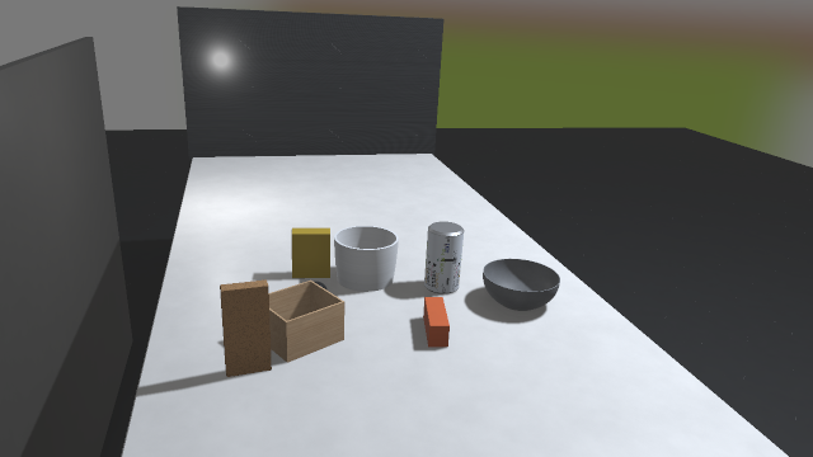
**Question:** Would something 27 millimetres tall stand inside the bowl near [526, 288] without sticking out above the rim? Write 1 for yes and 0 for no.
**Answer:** 1

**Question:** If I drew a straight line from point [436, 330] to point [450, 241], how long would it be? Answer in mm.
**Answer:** 197

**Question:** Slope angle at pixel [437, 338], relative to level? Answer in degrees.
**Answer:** 90

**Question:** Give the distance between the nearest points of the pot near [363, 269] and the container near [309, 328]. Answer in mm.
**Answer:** 114

